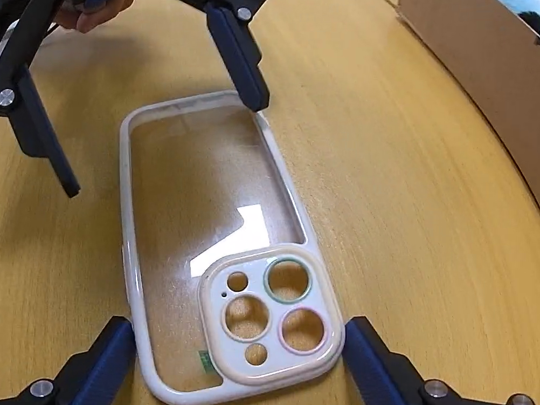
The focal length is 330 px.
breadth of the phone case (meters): 0.080
